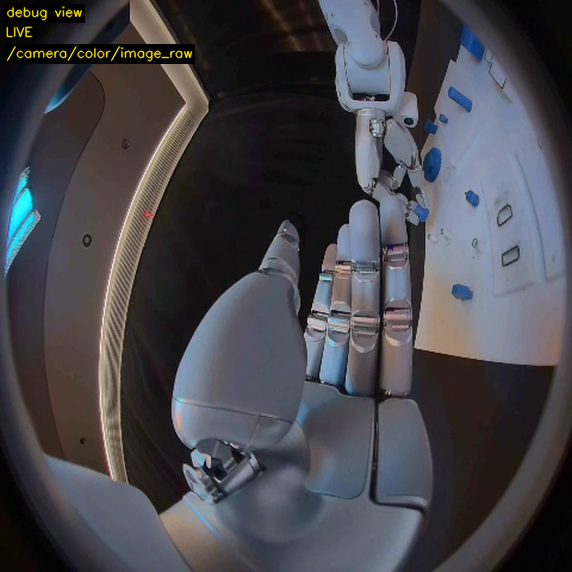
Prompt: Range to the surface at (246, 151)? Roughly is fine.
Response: The surface at (246, 151) sits about 80 cm away.

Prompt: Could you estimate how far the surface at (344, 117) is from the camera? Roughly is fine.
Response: Around 66 cm.

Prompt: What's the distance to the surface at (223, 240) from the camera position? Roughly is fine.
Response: Close to 75 cm.

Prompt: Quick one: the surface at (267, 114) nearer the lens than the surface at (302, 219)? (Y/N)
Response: N

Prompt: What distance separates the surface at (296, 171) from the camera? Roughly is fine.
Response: It's 69 cm away.

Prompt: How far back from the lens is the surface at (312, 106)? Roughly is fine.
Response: I'd estimate 73 cm.

